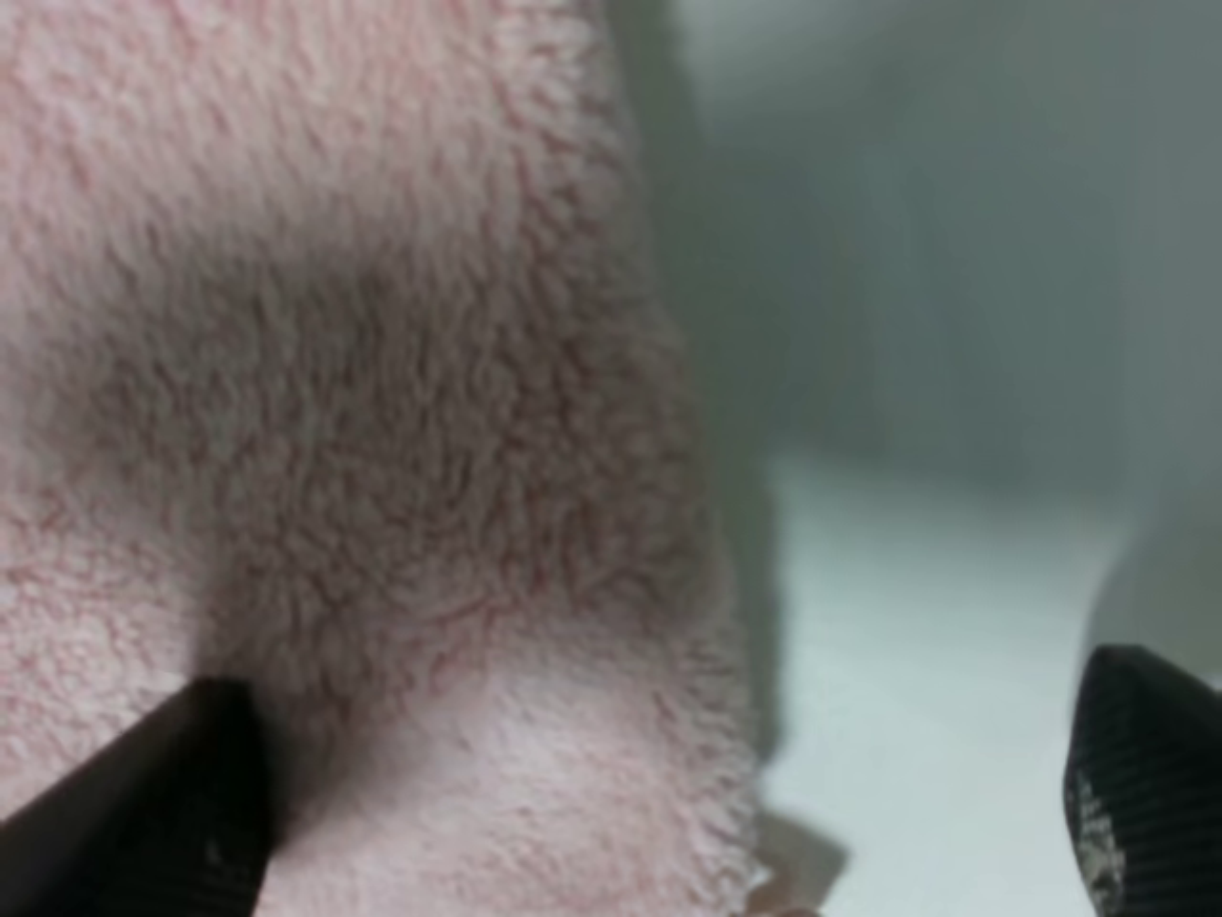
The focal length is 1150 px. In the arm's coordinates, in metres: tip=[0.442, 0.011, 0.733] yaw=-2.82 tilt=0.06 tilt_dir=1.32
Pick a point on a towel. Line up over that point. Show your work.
Towel: at (722, 629)
Going straight down, the gripper lands at: (652, 748)
Error right in the picture ≈ 0.007 m
Error up in the picture ≈ 0.021 m
Picture right, in the arm's axes = (cos(yaw), sin(yaw)) = (cos(-2.82), sin(-2.82)) = (-0.949, -0.316)
Picture up, in the arm's axes = (-sin(yaw), cos(yaw)) = (0.316, -0.949)
Move = error right × picture right + error up × picture up = 0.007 × (-0.949, -0.316) + 0.021 × (0.316, -0.949) = (0.000, -0.022) m
Goal = tip + move = (0.442, 0.011) + (0.000, -0.022) = (0.442, -0.011) m
Length of the move = √(0.000² + (-0.022)²) = 0.022 m
Lined up before moving (within 0.02 m)? 0.022 ≥ 0.02, so no
